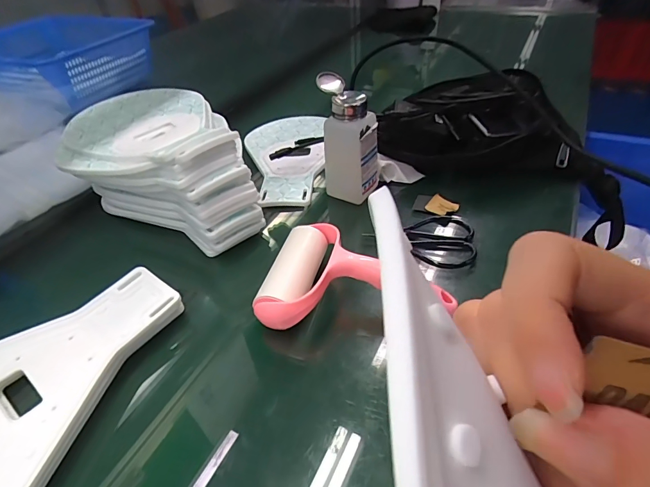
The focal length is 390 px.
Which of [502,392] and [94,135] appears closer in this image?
[502,392]

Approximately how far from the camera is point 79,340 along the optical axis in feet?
1.129

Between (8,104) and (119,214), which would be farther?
(8,104)

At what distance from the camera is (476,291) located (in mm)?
390

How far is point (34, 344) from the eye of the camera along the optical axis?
0.346 m

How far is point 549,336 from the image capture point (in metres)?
0.087

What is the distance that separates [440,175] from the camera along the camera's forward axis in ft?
1.727

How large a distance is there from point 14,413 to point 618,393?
0.404 m

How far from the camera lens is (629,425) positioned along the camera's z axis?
8.4cm

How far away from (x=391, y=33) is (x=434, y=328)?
119.9 centimetres

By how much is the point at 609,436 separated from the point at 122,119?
558mm

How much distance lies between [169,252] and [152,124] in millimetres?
174

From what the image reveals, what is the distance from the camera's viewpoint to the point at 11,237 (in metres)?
0.497

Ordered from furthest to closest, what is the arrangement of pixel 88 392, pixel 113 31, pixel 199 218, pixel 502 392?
pixel 113 31 → pixel 199 218 → pixel 88 392 → pixel 502 392

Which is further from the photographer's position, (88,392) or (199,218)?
(199,218)

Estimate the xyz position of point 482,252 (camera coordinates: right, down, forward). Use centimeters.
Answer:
(17.2, 0.9, 42.4)

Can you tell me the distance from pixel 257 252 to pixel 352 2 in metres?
1.181

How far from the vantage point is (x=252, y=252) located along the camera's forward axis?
477mm

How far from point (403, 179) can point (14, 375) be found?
466mm

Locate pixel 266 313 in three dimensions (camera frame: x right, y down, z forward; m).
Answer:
(-0.052, 0.062, 0.344)

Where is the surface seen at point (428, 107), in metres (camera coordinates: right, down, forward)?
(0.140, -0.182, 0.522)

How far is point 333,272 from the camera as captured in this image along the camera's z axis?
0.347m

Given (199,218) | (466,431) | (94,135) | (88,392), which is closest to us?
(466,431)
